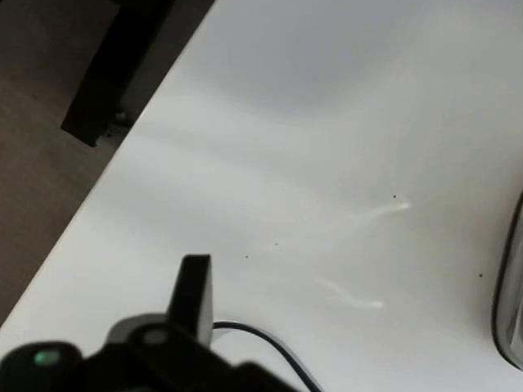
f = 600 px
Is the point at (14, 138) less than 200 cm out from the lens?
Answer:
yes
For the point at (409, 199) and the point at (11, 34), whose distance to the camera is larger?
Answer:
the point at (11, 34)
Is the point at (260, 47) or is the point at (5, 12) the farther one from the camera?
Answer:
the point at (5, 12)
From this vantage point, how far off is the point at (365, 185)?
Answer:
48.8 cm
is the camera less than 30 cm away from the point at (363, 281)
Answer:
no
